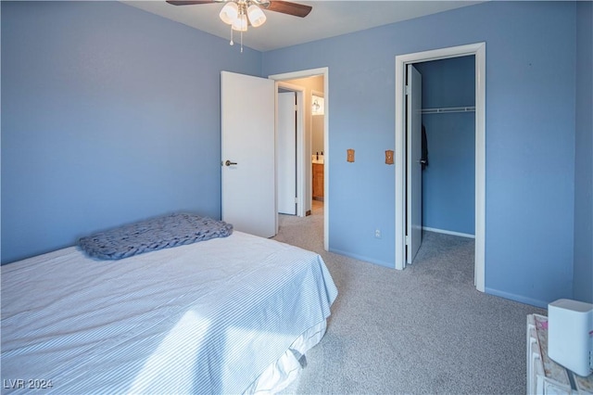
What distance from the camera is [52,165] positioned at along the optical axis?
2318mm

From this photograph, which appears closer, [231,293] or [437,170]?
[231,293]

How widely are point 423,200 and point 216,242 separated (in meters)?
3.28

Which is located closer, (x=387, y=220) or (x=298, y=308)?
(x=298, y=308)

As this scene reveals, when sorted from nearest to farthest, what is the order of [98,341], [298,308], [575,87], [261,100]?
[98,341] < [298,308] < [575,87] < [261,100]

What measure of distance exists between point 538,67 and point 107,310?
3.07m

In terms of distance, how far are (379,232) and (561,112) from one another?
5.64ft

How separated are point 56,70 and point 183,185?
53.1 inches

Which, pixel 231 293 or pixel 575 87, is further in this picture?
pixel 575 87

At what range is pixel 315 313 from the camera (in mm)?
1818

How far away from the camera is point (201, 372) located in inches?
44.8

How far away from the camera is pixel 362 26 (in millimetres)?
3049

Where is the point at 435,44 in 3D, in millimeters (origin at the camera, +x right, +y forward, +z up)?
(1193, 2777, 1321)

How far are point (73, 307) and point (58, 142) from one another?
1529 mm

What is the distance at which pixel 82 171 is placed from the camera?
97.3 inches

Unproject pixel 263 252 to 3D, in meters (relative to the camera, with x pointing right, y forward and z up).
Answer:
(-0.20, 1.94, -0.33)

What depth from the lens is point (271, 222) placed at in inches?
163

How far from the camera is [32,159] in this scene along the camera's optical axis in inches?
87.7

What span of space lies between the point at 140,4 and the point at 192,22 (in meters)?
0.50

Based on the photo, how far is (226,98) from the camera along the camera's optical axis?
3.45 meters

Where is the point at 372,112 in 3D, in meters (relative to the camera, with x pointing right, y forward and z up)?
(0.74, 3.18, 0.84)

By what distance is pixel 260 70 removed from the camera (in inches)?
156

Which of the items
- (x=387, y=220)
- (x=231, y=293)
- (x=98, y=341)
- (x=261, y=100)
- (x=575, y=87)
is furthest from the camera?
(x=261, y=100)
